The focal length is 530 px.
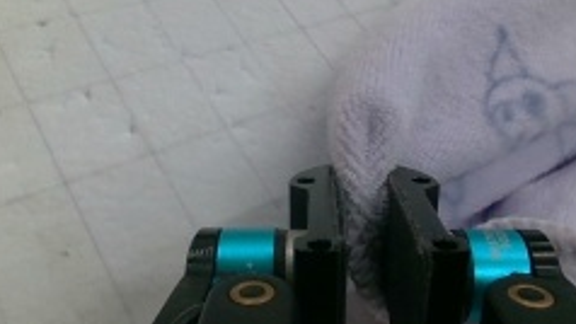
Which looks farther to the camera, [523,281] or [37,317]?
[37,317]

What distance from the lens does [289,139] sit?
0.448ft

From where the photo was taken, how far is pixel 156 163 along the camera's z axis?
0.12 metres

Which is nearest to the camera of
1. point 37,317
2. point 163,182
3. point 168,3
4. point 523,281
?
point 523,281

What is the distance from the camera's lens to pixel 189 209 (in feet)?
0.39

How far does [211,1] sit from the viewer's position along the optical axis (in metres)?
0.16

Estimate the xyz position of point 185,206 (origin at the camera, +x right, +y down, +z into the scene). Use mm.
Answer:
(-23, 10, 119)

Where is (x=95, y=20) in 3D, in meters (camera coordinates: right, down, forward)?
(-0.051, -0.037, 0.143)

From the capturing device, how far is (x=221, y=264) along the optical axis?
3.14 inches

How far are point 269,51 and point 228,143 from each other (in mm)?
36

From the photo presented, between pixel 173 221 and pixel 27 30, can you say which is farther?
pixel 27 30

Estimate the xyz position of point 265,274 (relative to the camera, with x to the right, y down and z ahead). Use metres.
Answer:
(-0.003, 0.016, 0.073)

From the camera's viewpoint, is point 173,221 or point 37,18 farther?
point 37,18

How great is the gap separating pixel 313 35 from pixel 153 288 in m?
0.09

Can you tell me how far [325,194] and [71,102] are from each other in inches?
2.77

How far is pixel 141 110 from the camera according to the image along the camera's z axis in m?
0.13

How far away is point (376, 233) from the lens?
0.10 meters

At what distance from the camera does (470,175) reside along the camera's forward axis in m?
0.13

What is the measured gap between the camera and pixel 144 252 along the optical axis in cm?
11.0

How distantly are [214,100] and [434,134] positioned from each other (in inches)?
2.22

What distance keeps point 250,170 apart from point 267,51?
4.1 centimetres

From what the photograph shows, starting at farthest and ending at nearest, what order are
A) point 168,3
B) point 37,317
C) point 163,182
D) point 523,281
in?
point 168,3 → point 163,182 → point 37,317 → point 523,281

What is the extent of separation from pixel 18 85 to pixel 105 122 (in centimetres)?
2.2
